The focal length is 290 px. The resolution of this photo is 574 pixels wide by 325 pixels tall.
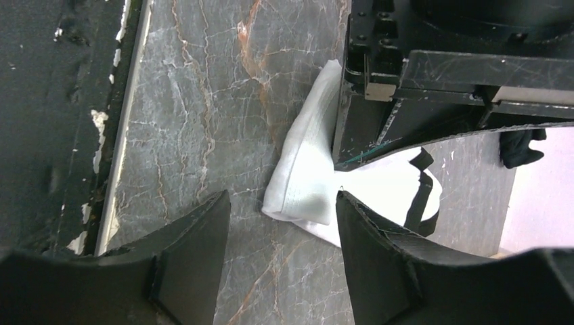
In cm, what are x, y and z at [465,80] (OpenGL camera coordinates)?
(5.8, 2.7, -9.3)

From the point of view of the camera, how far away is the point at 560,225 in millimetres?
541

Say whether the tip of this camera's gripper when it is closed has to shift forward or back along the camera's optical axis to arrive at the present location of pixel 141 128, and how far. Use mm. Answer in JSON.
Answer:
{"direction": "back", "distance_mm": 26}

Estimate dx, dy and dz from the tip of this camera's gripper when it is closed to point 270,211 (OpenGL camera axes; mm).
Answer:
(-7, -10, -16)

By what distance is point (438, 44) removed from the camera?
0.297ft

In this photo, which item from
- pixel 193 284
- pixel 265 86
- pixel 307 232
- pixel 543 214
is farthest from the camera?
pixel 543 214

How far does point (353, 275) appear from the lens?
11.0 centimetres

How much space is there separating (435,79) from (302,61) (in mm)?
95

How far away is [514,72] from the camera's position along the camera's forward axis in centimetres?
8.9

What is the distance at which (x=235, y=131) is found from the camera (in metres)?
0.15

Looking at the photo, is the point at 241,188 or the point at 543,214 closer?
the point at 241,188

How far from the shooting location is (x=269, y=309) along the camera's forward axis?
0.619 feet

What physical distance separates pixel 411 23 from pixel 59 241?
15.1cm

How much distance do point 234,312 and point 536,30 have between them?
18.5 cm

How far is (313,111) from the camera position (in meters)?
0.17

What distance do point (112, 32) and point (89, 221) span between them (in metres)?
0.07

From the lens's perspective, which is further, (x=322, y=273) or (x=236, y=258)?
(x=322, y=273)

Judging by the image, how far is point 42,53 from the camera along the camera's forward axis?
9.9 cm

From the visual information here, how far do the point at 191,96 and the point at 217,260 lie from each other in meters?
0.07

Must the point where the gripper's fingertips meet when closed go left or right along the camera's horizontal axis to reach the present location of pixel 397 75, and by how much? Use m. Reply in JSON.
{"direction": "right", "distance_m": 0.037}

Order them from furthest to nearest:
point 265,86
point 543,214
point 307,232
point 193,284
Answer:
point 543,214 > point 307,232 > point 265,86 > point 193,284

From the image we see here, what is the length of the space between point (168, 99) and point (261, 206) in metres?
0.08

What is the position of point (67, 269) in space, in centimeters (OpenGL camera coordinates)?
(-3.2, -1.6, -4.2)

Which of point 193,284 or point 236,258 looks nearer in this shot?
point 193,284

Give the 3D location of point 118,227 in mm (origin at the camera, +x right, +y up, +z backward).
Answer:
(-71, -27, -123)

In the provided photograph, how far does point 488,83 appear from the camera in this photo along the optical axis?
0.09 meters

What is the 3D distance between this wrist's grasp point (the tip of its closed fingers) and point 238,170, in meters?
0.03
